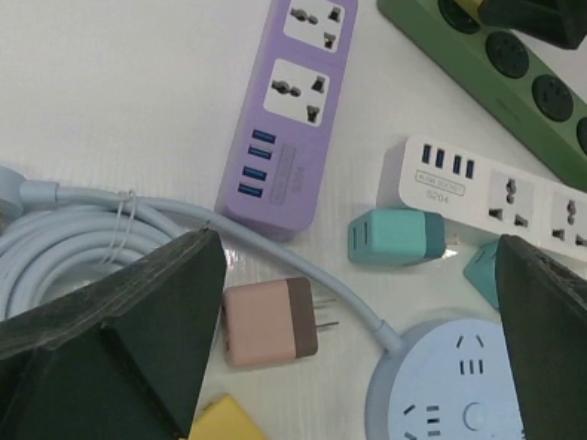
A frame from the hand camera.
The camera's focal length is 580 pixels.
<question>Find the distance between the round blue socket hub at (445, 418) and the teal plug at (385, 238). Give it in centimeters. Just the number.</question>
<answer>10.3</answer>
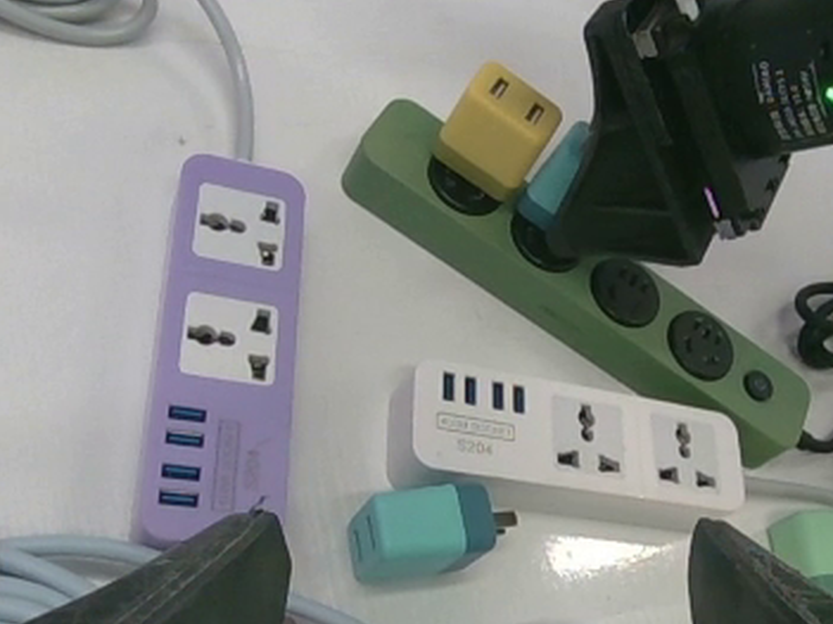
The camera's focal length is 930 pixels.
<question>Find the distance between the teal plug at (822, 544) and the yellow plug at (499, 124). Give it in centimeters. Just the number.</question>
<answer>23.9</answer>
